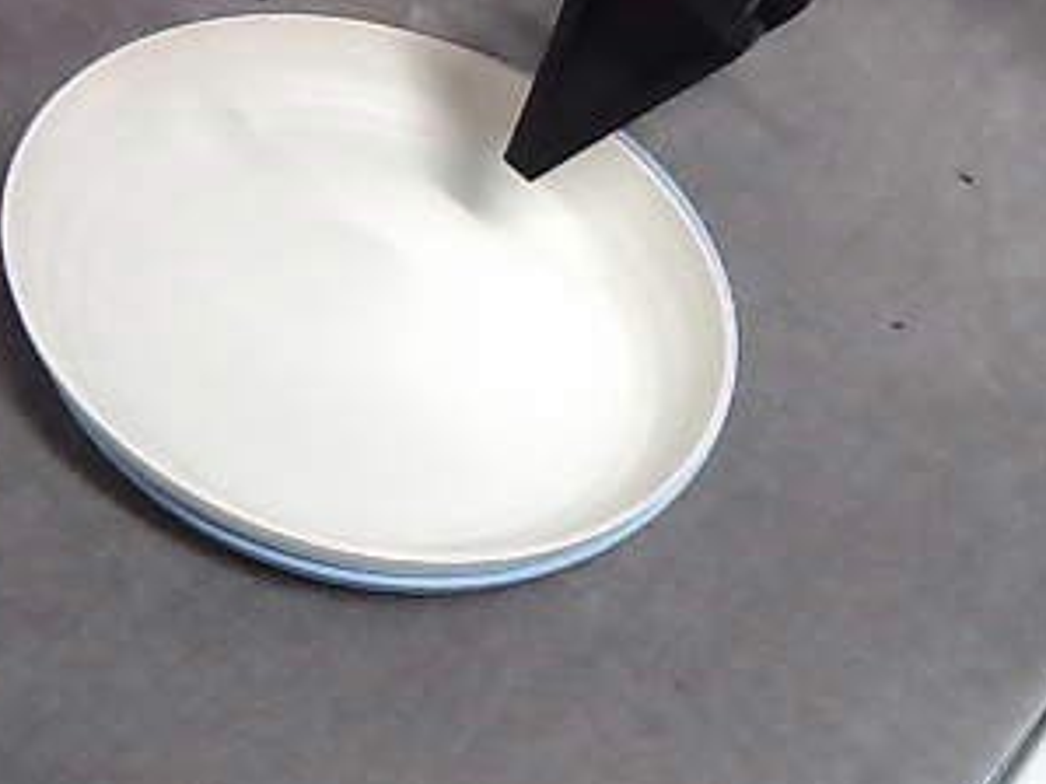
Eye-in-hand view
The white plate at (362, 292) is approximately 204 mm in width.
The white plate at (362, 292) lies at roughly 466 mm from the camera.
